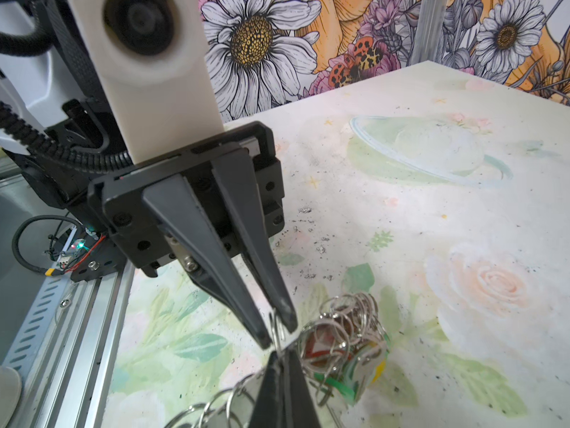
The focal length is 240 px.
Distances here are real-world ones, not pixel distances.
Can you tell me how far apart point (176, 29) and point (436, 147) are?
41.0 cm

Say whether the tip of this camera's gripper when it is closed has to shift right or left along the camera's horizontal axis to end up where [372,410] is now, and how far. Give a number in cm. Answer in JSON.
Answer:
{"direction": "right", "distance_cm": 6.9}

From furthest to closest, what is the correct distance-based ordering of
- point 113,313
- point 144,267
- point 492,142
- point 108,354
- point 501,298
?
point 492,142 → point 113,313 → point 108,354 → point 501,298 → point 144,267

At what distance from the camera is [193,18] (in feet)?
0.28

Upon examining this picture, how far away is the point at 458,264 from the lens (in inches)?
9.62

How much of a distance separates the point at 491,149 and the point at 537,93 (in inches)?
9.52

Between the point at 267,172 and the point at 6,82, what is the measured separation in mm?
246

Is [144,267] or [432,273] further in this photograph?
[432,273]

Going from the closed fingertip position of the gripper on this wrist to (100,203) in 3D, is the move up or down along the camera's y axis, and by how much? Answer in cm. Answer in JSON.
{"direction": "up", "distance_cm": 6.0}

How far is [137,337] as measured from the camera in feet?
0.82

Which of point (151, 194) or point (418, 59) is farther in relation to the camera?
point (418, 59)

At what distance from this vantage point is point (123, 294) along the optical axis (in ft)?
0.97

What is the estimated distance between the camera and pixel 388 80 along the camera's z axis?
0.60m

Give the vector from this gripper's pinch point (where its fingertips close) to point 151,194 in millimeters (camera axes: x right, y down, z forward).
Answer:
(-59, -63, 17)

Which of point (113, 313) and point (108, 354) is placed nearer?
point (108, 354)

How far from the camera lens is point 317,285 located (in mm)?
255

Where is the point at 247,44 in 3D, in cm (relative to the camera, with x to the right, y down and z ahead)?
(-8.6, -36.1, 56.6)

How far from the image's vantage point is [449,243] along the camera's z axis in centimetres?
26.3

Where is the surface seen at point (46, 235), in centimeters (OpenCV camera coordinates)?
(-40.8, 3.5, 40.5)

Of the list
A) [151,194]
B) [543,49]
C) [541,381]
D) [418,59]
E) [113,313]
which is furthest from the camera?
[418,59]

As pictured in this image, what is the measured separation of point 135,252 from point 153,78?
0.09 m

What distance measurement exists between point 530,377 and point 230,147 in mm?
262

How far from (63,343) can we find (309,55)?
68.7 centimetres

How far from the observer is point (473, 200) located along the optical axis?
0.985 ft

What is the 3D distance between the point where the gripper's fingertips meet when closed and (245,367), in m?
0.14

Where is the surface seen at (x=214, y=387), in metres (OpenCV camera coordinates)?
(-0.063, 0.143, 0.205)

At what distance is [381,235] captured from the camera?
285 mm
